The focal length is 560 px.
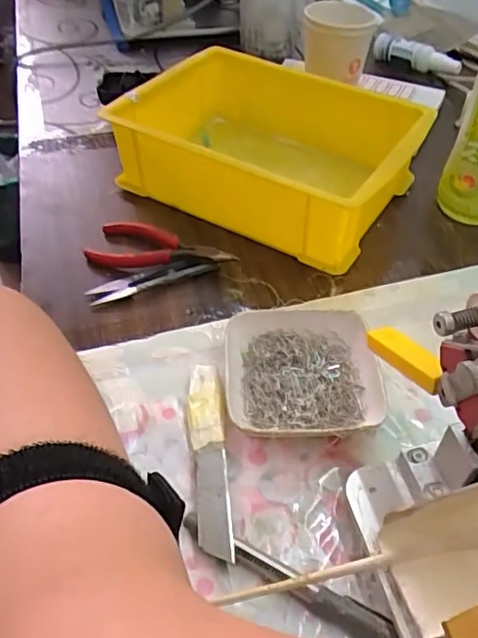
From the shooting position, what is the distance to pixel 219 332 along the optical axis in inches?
15.96

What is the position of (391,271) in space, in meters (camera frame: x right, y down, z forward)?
(0.125, -0.039, 0.453)

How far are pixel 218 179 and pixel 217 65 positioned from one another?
17.5cm

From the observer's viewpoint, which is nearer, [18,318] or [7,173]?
[18,318]

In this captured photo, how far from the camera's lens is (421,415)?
35.3 cm

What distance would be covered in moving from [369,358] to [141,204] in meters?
0.258

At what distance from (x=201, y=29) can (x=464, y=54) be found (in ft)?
1.135

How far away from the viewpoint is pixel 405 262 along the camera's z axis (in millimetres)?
462

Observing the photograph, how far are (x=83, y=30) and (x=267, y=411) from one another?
0.661 metres

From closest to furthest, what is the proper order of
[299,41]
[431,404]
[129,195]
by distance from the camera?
[431,404]
[129,195]
[299,41]

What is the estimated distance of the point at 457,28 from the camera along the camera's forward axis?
0.713 metres

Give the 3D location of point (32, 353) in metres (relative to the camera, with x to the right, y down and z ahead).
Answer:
(-0.088, 0.015, 0.247)

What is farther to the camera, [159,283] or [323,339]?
[159,283]

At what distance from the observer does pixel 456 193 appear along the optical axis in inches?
18.76

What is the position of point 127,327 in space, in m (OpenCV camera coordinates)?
(-0.081, 0.006, 0.412)

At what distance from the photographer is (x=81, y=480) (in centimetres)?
15.8

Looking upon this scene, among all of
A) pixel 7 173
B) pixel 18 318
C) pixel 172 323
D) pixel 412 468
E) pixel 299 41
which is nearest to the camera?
pixel 18 318

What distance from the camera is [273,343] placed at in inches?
14.88

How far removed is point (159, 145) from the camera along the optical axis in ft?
1.491

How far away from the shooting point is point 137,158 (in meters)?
0.483

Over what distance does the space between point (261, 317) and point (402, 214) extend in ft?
0.679

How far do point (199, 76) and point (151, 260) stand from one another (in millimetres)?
231

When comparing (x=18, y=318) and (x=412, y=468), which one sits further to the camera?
(x=412, y=468)
